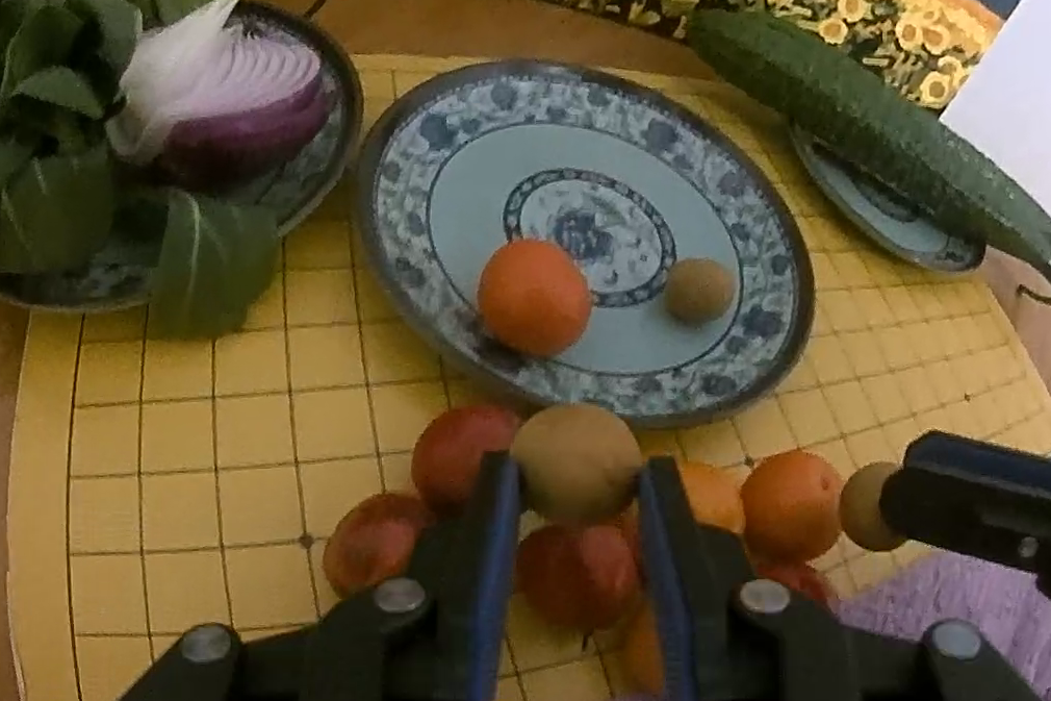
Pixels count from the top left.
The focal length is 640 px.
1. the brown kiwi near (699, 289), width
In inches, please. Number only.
1.0
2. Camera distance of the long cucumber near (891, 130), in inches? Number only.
11.5
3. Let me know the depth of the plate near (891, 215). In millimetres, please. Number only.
326
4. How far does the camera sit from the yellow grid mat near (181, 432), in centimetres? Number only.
15.5
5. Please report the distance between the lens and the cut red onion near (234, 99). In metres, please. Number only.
0.162
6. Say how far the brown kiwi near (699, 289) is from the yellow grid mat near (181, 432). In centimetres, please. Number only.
17.3
